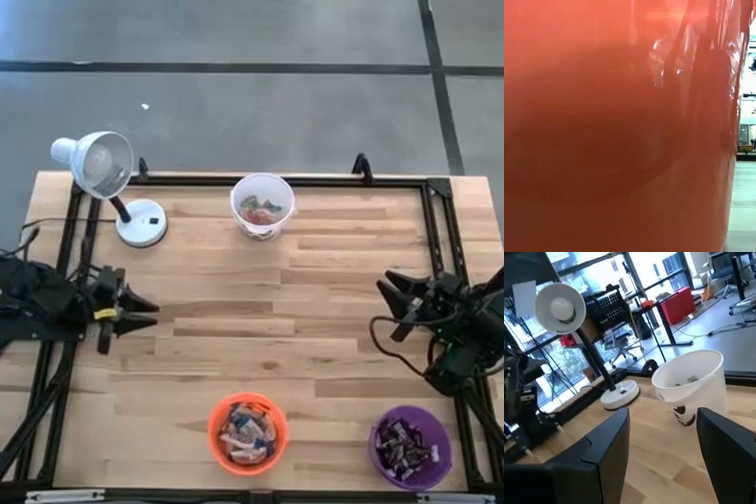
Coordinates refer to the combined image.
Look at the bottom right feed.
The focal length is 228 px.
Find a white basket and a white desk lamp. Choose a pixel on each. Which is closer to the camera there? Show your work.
White basket: at (692, 388), depth ≈ 39.1 cm
White desk lamp: at (566, 311), depth ≈ 60.1 cm
Depths: 39.1 < 60.1
Closer to the camera: white basket
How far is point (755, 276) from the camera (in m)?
4.087
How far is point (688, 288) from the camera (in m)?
4.254
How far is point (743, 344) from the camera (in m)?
2.661
